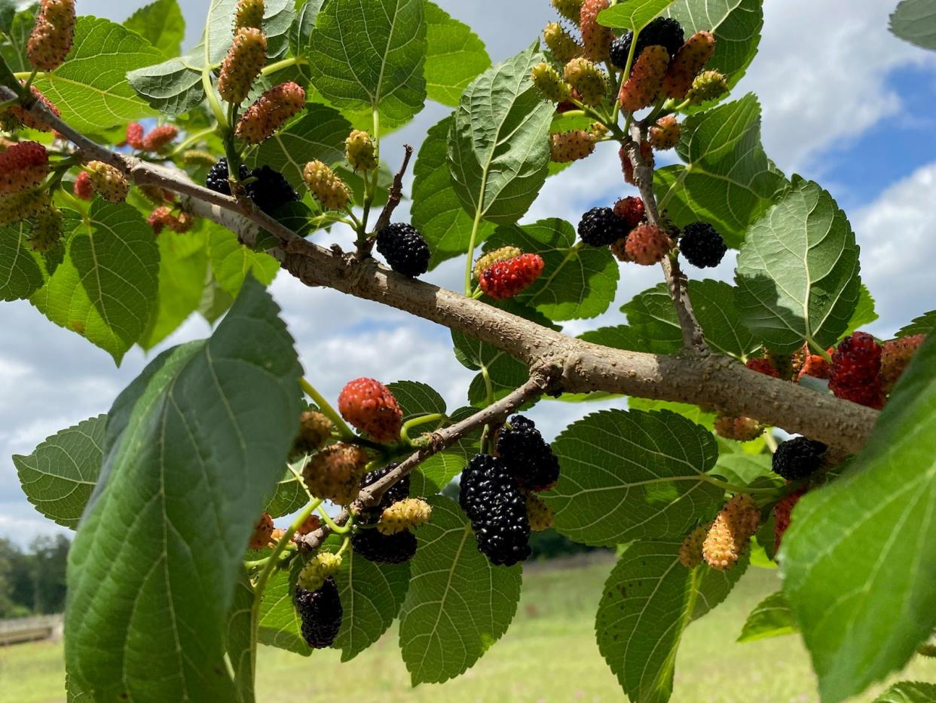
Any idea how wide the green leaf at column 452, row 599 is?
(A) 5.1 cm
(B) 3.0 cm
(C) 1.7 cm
(B) 3.0 cm
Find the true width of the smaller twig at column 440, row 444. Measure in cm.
0.4 cm
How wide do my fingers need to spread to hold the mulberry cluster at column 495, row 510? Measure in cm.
1.3 cm
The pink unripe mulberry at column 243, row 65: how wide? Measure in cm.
0.9 cm
